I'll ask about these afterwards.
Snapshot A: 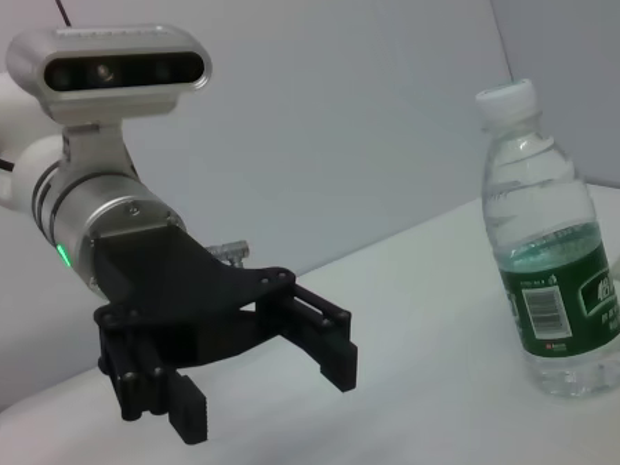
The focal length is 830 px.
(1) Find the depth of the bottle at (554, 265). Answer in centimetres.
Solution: Roughly 44.9 centimetres.
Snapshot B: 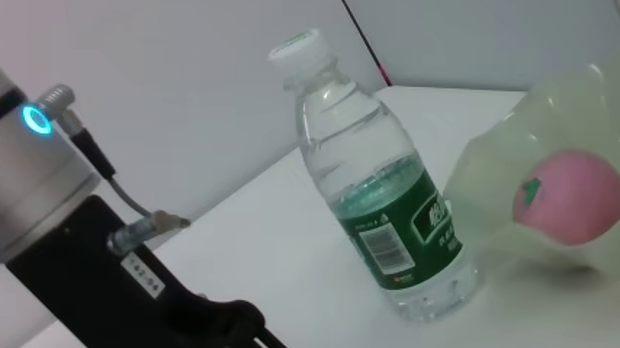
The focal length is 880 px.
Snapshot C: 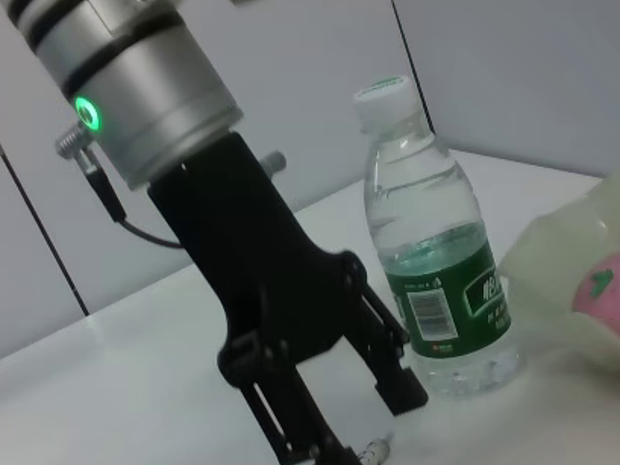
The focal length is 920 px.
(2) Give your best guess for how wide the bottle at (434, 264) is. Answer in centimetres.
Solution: About 5.8 centimetres.
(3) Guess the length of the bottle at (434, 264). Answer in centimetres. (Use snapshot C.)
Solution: Looks like 17.7 centimetres.
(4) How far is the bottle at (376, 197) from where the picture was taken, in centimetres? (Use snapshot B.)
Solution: 48.0 centimetres.
